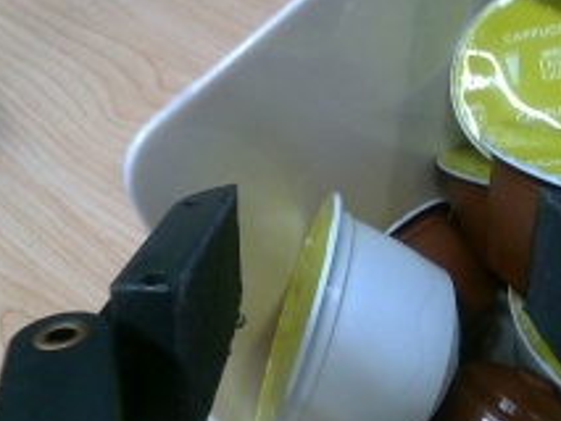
**Determine whether the white capsule seen at (x=364, y=327) is positioned at a distance of less than 6 centimeters from the camera. Return JSON.**
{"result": false}

**Determine whether the spot at pixel (x=14, y=46) is positioned at a distance of less than 14 centimeters from the camera. Return JSON.**
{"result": false}

**Determine whether the white box seen at (x=298, y=88) is positioned at a distance of less than 5.9 centimeters from the camera. Return JSON.**
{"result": false}

**Determine whether the spot at pixel (x=549, y=319) is positioned at a distance of less than 7 centimeters from the camera. Return JSON.**
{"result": false}

